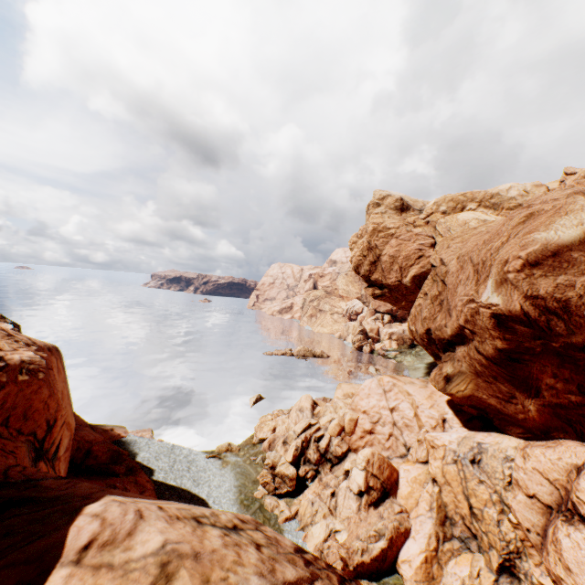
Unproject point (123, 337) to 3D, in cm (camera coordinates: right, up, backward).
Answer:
(-4382, -1176, -7600)

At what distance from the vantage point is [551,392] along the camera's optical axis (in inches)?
662

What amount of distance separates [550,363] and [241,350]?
66018 mm

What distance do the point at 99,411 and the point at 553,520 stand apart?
45.7 meters

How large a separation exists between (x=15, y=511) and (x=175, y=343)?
75508 mm

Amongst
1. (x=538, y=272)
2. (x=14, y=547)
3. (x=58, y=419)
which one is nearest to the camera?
(x=14, y=547)

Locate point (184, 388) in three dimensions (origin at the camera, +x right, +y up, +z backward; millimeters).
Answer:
(-18030, -15900, -48688)

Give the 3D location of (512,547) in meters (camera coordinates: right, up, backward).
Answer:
(13.16, -15.24, -17.52)

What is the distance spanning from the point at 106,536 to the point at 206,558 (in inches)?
60.6

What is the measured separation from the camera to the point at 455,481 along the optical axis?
20.7 metres

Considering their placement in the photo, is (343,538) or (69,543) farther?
(343,538)

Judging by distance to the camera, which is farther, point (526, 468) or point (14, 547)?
point (526, 468)

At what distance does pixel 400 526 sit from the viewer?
21078 millimetres

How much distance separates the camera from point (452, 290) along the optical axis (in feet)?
68.9

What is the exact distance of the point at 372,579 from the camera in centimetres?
1945

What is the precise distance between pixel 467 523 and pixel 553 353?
523 inches

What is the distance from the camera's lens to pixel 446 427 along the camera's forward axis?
82.0ft

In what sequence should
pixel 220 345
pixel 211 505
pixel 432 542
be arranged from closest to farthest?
pixel 432 542 < pixel 211 505 < pixel 220 345

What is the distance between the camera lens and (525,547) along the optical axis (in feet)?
57.1

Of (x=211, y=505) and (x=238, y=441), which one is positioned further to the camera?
(x=238, y=441)

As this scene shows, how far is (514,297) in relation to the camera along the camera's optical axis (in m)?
15.7

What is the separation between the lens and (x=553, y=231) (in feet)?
47.7

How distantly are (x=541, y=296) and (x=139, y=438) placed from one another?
38678 mm
